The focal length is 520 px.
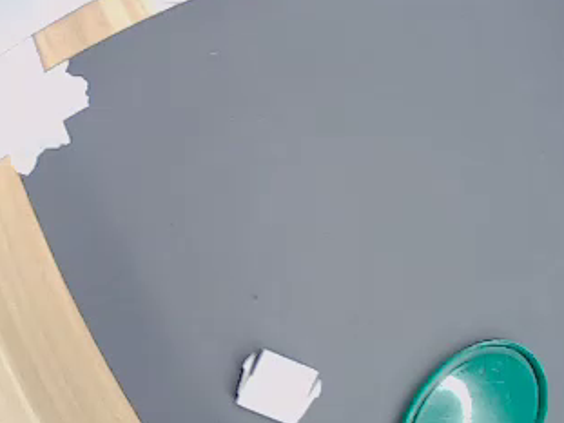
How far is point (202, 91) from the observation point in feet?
0.731

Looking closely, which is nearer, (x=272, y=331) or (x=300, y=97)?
(x=272, y=331)

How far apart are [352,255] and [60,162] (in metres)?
0.132

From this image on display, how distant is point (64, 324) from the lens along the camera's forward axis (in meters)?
0.193

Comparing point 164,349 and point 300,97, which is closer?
point 164,349

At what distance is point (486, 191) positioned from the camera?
0.736 feet

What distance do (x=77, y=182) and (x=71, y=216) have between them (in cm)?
1.5

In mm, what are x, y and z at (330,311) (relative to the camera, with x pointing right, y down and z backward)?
(20, 40, -205)

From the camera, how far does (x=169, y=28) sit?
23.0 centimetres

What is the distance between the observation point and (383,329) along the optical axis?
20.4 centimetres

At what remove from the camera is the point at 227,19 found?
0.233 meters

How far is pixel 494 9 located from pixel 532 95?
59 millimetres

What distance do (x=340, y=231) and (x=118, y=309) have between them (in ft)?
0.313

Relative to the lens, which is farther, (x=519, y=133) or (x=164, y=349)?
(x=519, y=133)

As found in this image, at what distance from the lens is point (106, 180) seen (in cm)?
20.9

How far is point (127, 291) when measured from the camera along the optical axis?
0.199 meters

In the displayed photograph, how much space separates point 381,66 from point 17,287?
0.196 m

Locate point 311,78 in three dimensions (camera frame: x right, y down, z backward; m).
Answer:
(0.014, -0.060, -0.229)

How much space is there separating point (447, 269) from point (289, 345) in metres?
0.076

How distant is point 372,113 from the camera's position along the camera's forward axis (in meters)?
0.228

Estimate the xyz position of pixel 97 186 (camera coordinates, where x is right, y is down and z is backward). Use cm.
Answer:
(-7.8, -1.1, -20.8)
